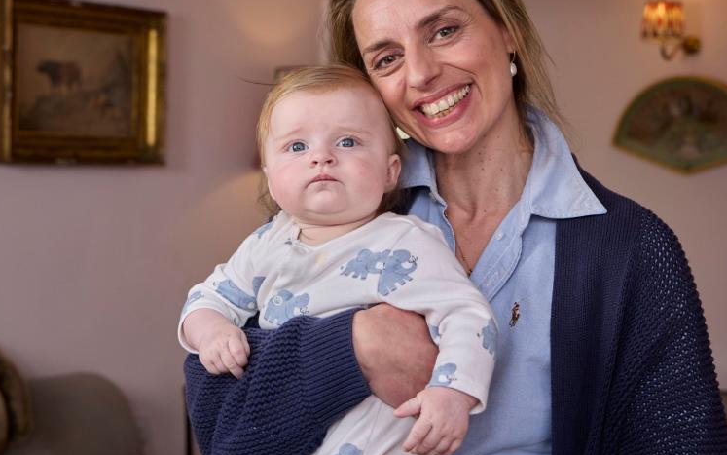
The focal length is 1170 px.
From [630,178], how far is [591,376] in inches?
197

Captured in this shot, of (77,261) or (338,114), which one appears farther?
(77,261)

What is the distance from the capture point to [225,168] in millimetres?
5514

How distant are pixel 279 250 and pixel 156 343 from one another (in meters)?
3.68

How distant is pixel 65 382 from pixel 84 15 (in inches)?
58.0

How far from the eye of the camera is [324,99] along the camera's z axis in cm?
163

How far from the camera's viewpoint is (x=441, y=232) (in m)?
1.63

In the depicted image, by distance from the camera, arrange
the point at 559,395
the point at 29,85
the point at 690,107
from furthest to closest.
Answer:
1. the point at 690,107
2. the point at 29,85
3. the point at 559,395

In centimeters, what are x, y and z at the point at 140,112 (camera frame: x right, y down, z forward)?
(-96, -50, 501)

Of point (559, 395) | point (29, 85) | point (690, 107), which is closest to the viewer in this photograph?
point (559, 395)

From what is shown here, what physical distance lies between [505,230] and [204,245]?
3871mm

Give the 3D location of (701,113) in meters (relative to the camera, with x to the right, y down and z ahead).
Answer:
(1.77, -0.60, 6.13)

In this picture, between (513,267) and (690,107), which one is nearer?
(513,267)

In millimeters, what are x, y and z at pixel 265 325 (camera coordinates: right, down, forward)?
(-137, 137, 1624)

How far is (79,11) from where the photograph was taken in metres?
4.67

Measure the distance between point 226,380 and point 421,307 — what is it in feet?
0.94

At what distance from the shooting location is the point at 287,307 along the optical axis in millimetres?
1595

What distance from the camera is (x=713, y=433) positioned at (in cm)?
150

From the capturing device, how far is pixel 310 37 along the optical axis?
19.8ft

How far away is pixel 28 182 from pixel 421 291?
11.0ft

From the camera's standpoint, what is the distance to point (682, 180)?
6.25 m

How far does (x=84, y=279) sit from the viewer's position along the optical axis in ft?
15.8

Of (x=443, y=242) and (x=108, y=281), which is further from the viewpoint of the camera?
(x=108, y=281)
